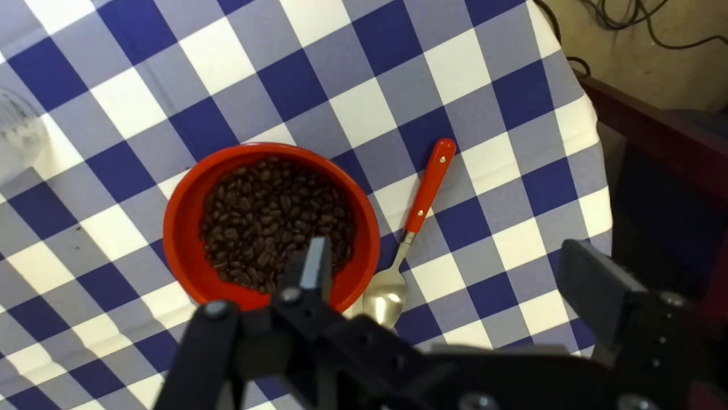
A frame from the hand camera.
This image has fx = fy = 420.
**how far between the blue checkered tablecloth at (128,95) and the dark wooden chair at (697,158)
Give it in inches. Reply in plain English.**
Best guess: 29.4 inches.

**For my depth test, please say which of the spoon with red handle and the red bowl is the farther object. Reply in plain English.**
The spoon with red handle is more distant.

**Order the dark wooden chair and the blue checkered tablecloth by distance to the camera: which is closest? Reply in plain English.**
It's the blue checkered tablecloth.

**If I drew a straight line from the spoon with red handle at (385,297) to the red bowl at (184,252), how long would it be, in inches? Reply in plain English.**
My estimate is 7.1 inches.

